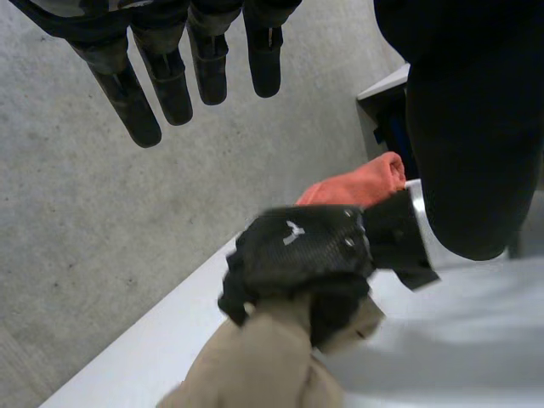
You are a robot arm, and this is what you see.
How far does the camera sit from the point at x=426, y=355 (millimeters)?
Close to 316 millimeters.
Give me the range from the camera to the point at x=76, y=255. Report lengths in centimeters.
Estimated at 61.8 centimeters.
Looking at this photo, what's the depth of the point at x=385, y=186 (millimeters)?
Roughly 598 millimeters.
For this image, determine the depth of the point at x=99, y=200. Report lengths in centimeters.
Around 66.5 centimeters.
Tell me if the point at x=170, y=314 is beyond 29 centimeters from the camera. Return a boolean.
true
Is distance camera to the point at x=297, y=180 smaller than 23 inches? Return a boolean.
false
